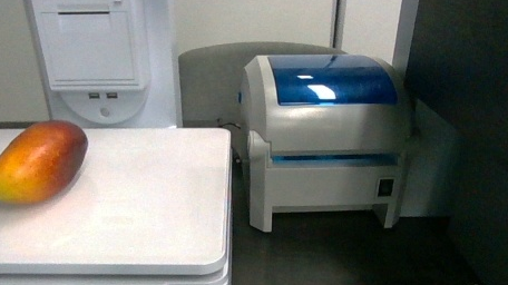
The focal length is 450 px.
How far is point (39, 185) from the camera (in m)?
0.381
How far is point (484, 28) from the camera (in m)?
0.325
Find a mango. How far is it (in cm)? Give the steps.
Position in the image: (37, 163)
Edges: (13, 140), (62, 189)
Apparent size = √((62 − 13)² + (189 − 140)²) = 69 px
Real size ≈ 5.9 cm
Distance = focal length × real size / apparent size = 450 × 5.9 / 69 = 38.5 cm
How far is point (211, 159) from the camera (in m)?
0.490
